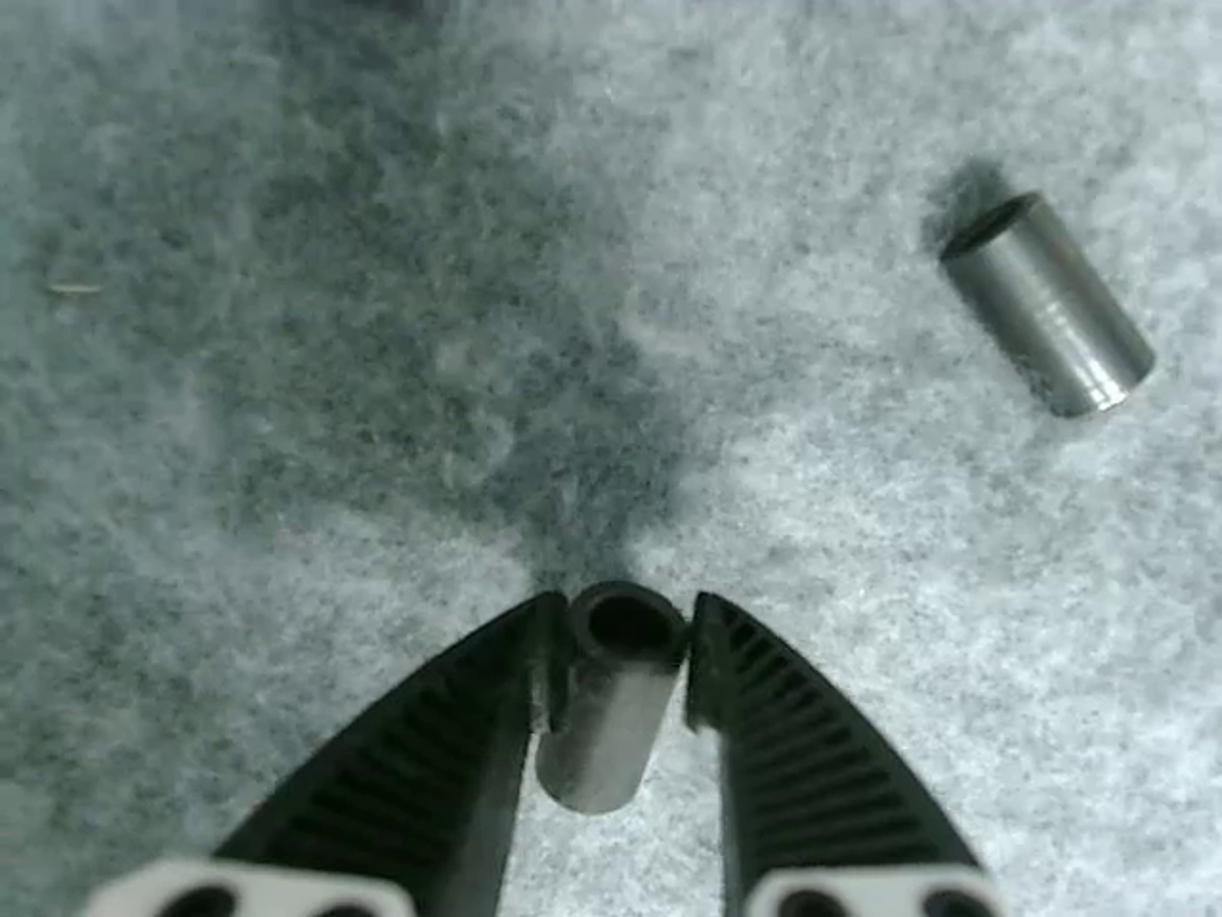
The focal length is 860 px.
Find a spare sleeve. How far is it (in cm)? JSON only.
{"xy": [1049, 304], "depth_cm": 13.5}
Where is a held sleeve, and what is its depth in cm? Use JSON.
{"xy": [611, 698], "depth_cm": 11.9}
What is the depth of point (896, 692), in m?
0.149
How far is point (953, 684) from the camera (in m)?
0.150
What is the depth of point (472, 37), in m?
0.132
